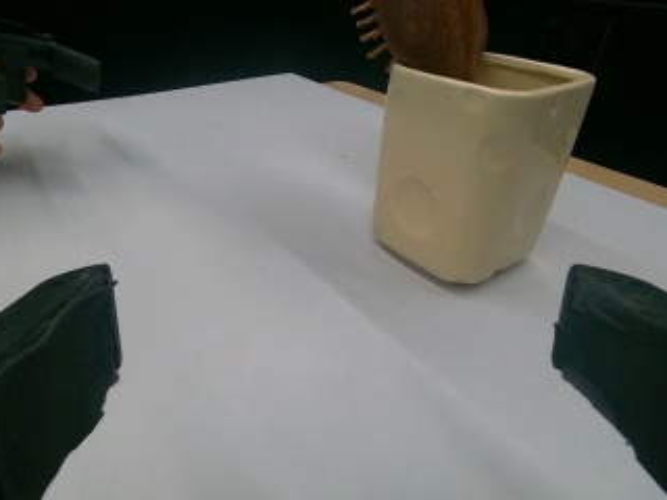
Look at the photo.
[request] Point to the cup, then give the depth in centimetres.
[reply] x=470, y=165, 21 centimeters
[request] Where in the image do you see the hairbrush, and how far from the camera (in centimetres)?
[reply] x=434, y=36, 23 centimeters
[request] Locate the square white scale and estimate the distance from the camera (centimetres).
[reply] I'd need a view that shows the square white scale, and this one doesn't.
